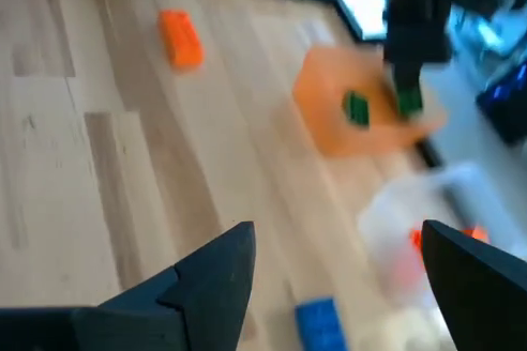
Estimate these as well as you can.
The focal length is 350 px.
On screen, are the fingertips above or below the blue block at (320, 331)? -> Above
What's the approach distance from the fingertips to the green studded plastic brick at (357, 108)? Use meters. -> 0.372 meters
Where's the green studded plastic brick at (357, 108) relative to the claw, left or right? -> Right
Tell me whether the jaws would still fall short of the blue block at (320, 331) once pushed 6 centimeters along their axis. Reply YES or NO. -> YES
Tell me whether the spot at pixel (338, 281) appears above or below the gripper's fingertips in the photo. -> Below
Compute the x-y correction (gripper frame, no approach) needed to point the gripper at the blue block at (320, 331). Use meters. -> Left by 0.002 meters, down by 0.167 meters
